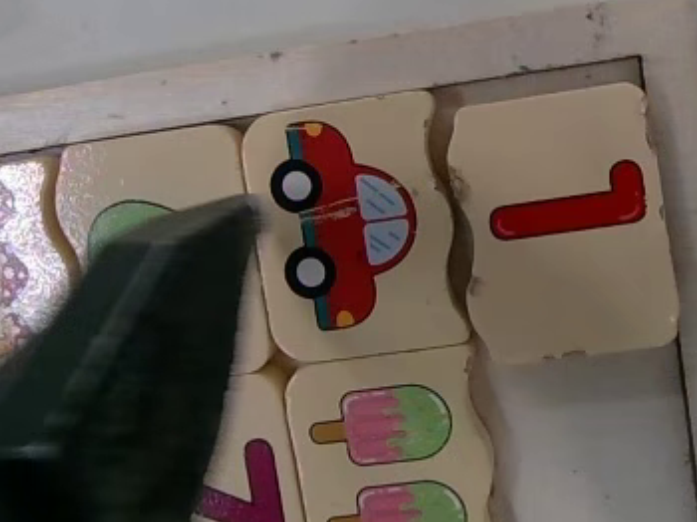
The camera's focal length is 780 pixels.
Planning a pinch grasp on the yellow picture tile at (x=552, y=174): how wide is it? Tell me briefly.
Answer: Roughly 0.025 meters.
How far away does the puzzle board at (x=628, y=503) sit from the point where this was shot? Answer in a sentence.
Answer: The depth is 0.109 meters.
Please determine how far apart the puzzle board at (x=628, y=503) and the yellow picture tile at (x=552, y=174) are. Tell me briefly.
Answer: roughly 0.048 meters
